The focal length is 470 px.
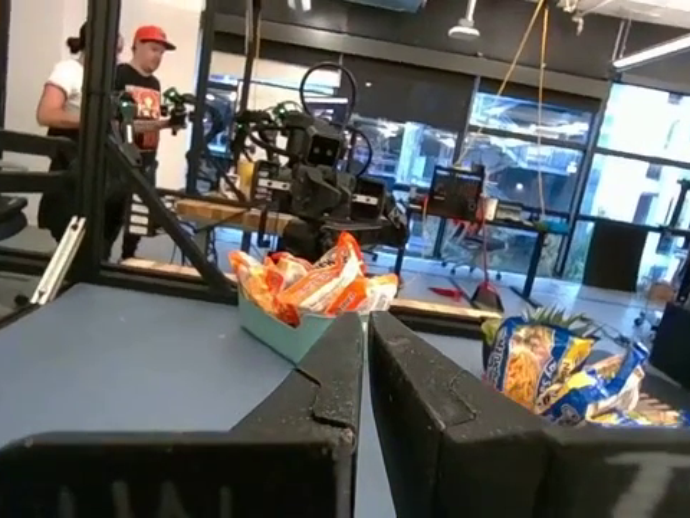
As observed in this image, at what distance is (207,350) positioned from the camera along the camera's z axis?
1.841 ft

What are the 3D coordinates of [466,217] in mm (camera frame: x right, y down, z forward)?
(1068, -362, 4208)

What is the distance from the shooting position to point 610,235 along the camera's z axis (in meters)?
4.60

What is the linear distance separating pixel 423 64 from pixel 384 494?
14.322 feet

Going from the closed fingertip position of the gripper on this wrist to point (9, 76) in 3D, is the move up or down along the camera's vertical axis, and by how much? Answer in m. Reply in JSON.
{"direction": "up", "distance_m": 1.329}

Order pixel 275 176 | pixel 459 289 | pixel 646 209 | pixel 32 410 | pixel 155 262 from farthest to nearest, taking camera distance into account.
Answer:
pixel 646 209, pixel 459 289, pixel 155 262, pixel 275 176, pixel 32 410

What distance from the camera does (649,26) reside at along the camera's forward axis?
13.983ft

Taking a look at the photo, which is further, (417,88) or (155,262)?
(417,88)

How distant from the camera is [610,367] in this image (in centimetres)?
41.4

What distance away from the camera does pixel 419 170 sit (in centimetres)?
439.2

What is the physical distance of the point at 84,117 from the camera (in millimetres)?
685

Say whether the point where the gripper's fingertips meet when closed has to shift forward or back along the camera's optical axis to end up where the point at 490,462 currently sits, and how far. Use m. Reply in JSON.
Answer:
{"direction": "back", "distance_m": 0.062}

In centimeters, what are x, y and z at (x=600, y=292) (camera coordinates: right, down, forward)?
(249.4, 33.1, 467.9)

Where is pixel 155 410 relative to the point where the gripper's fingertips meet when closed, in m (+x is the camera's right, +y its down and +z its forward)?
(-0.179, 0.119, 0.313)

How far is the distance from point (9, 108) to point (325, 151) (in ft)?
12.26

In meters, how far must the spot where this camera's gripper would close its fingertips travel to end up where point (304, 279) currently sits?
0.48

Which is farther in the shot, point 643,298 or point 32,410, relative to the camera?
point 643,298

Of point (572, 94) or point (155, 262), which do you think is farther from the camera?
point (572, 94)

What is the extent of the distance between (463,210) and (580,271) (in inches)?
57.02

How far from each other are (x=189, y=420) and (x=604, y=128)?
194.65 inches

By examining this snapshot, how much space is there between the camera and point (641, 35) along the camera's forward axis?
14.015 feet

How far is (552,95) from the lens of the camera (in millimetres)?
4359

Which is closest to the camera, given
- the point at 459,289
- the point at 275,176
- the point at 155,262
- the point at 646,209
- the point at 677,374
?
the point at 275,176

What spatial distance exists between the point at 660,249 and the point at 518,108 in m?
1.95

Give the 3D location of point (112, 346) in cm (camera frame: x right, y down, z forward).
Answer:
(-26.3, 9.9, 52.4)

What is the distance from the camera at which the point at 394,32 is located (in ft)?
13.70
